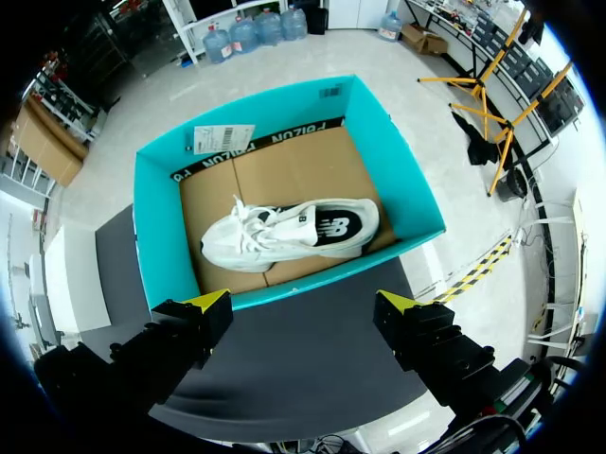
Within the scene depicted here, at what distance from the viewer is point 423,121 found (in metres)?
1.30

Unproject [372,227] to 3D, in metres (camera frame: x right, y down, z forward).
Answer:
(0.089, 0.006, 0.254)

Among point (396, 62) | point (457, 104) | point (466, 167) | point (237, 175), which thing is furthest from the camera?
point (396, 62)

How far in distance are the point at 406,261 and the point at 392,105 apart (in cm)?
123.5

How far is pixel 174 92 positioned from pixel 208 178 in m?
2.11

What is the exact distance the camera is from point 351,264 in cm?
27.4

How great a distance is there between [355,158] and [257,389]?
524 millimetres

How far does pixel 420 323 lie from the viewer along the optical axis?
0.06 m

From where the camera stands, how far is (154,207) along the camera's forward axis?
0.901 ft

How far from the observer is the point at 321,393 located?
297 mm

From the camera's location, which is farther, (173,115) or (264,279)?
(173,115)

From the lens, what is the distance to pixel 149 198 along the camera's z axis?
0.864 feet

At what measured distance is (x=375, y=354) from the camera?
312 mm

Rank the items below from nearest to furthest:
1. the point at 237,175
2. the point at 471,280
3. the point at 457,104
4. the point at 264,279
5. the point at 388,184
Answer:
1. the point at 388,184
2. the point at 264,279
3. the point at 237,175
4. the point at 471,280
5. the point at 457,104

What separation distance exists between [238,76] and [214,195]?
1788mm

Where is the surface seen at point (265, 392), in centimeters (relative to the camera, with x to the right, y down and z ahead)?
(-8.1, 35.3, 29.9)

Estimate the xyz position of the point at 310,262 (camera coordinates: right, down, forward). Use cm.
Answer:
(1.0, 6.8, 34.5)

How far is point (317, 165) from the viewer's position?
0.39 metres

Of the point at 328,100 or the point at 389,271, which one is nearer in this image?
the point at 328,100

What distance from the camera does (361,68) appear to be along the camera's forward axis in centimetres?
143.7

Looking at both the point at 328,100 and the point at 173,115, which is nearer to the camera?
the point at 328,100

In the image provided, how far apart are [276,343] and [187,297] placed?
0.18 metres

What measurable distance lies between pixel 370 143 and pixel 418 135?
133.6 centimetres
